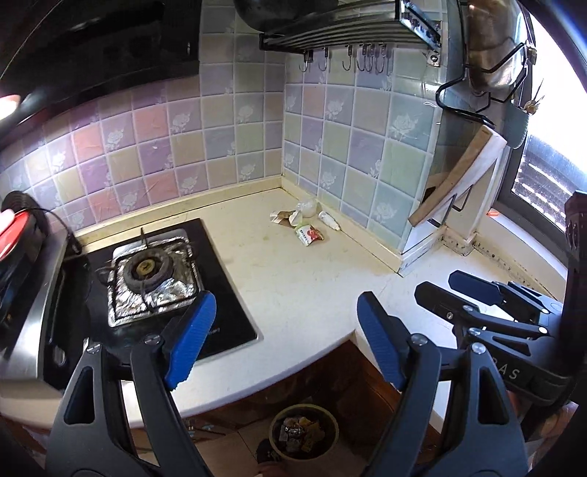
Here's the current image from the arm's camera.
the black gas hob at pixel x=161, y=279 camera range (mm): 398
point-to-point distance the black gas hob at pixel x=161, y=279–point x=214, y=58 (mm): 611
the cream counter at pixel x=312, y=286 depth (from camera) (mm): 453
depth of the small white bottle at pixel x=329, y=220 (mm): 619
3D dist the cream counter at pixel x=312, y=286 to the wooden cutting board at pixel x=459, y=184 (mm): 345
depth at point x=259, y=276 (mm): 472
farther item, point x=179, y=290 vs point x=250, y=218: point x=250, y=218
